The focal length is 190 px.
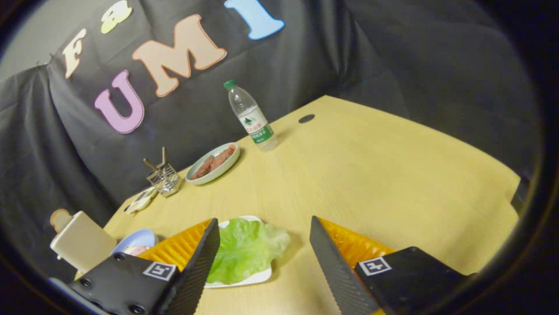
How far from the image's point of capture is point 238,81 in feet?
2.543

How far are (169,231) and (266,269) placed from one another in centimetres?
31.1

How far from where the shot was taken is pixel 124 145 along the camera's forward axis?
0.784 metres

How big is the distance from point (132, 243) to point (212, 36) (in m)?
0.953

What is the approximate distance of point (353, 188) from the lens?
10.55 inches

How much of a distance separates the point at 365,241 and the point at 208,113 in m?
0.861

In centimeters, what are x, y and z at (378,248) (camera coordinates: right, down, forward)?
(6.1, 6.4, 9.2)

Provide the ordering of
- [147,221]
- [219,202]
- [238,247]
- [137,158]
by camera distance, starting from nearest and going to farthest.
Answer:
1. [238,247]
2. [219,202]
3. [147,221]
4. [137,158]

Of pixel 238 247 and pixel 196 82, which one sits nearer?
pixel 238 247

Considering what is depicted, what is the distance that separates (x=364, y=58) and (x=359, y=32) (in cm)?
16.0

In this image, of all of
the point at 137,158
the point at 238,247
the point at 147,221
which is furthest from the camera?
the point at 137,158

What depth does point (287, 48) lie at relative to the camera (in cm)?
71.1

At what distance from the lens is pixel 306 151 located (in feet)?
1.448

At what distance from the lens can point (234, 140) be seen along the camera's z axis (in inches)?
35.21

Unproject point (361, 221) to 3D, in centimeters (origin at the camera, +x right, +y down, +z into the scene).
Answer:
(10.2, 9.1, 20.8)

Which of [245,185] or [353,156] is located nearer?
[353,156]

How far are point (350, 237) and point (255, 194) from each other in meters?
0.281

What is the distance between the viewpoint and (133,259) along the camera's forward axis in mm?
61

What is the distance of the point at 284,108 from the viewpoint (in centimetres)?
84.1

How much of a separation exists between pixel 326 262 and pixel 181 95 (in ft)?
2.968

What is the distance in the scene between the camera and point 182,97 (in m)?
0.760

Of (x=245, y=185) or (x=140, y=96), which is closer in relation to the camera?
(x=245, y=185)

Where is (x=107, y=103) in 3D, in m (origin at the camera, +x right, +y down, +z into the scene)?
(-0.933, -0.325, 0.671)
